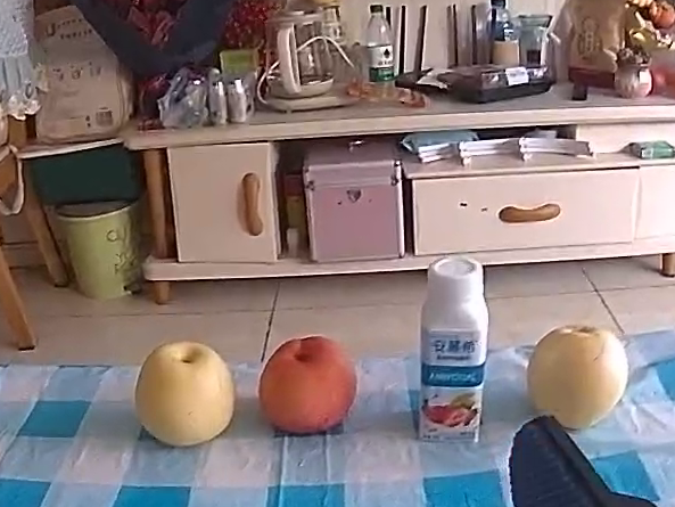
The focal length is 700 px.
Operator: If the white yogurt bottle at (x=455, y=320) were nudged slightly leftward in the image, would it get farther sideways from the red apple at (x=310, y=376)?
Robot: No.
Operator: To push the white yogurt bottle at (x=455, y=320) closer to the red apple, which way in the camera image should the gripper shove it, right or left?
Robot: Left.
